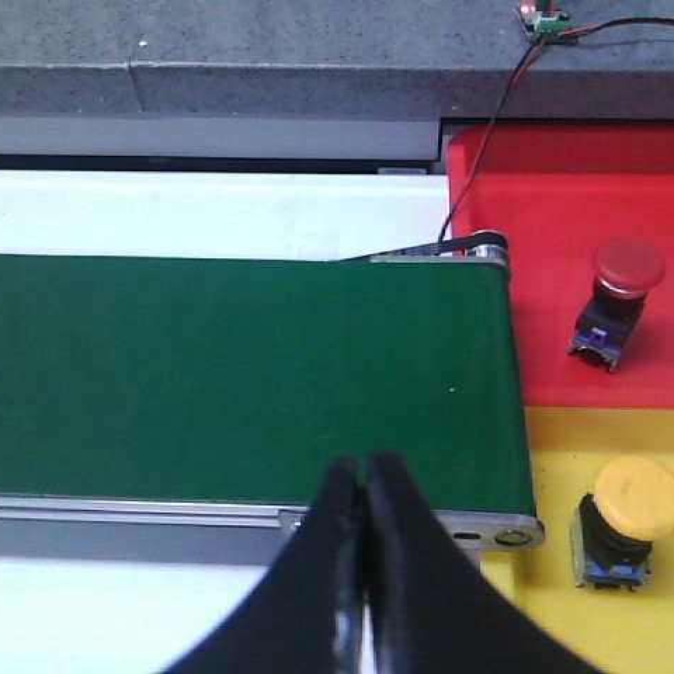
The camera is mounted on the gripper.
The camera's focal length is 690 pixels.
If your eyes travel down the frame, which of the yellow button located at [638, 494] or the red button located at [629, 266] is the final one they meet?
The yellow button.
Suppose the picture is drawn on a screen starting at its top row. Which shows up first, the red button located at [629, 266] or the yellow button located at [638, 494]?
The red button.
